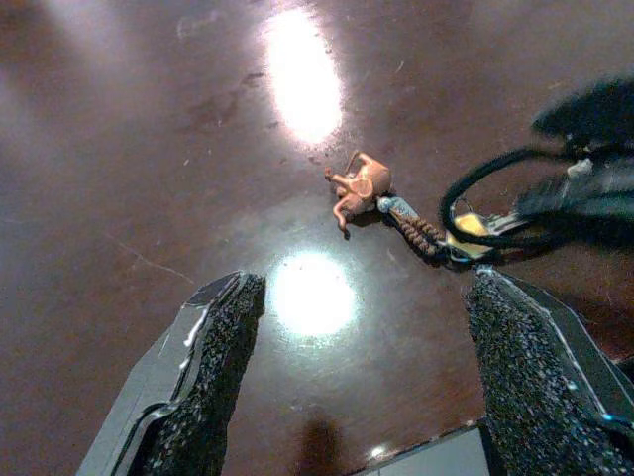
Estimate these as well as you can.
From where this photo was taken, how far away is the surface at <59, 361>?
174 mm.
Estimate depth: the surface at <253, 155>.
228 mm.
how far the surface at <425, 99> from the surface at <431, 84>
14 mm.
